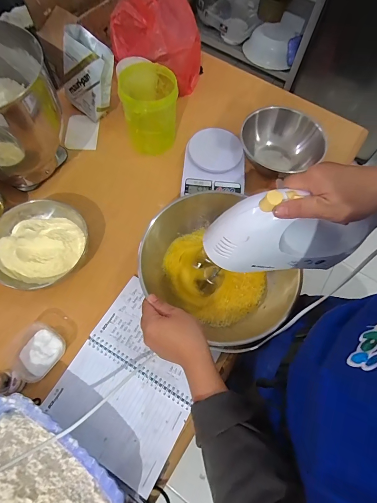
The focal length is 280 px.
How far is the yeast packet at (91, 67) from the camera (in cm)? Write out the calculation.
Endpoints: (88, 31), (88, 117)
Real span ≈ 19.9 cm
Span in the image = 117 − 31 = 86 px
Distance from the camera = focal length × real span / span in the image = 280 × 19.9 / 86 = 64.8 cm
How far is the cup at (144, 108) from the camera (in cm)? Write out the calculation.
Endpoints: (147, 61), (147, 155)
Real span ≈ 20.8 cm
Span in the image = 155 − 61 = 94 px
Distance from the camera = focal length × real span / span in the image = 280 × 20.8 / 94 = 62.0 cm
